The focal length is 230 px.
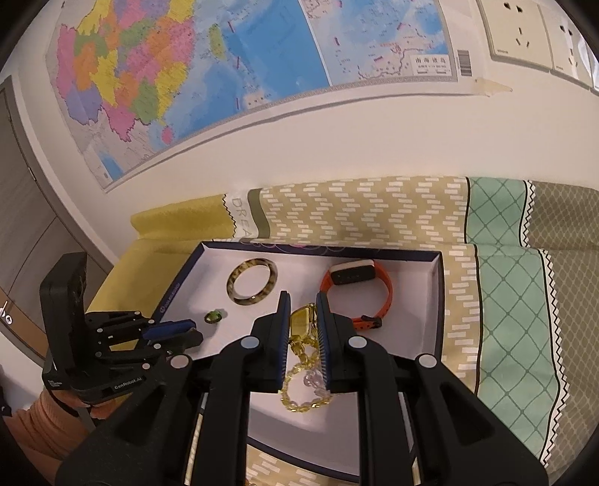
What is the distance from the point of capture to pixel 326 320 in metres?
0.094

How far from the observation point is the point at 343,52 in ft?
0.548

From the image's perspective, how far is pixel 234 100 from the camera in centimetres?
23.9

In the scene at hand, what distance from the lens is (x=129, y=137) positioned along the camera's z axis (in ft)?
1.099

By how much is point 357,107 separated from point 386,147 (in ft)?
0.181

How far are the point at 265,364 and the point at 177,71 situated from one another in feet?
1.141

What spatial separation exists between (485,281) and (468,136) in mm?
149

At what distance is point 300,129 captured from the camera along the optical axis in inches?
9.81

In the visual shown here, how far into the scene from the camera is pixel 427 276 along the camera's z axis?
188 mm

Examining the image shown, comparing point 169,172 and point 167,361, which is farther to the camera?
point 169,172

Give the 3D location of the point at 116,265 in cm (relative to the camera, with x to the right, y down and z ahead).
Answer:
(-46.8, 6.5, 44.0)

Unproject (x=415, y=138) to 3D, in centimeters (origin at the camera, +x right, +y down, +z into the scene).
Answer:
(12.2, -10.9, 20.8)

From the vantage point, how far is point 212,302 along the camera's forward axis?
25.7 centimetres

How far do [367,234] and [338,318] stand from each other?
8.13 inches

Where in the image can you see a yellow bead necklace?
[301, 325]

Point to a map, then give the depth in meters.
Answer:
(224, 75), 0.214 meters

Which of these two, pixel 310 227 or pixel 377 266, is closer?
pixel 377 266

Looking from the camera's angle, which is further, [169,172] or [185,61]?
[169,172]

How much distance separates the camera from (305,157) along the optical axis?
0.274 metres

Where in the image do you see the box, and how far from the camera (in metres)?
(438, 299), 0.157 metres
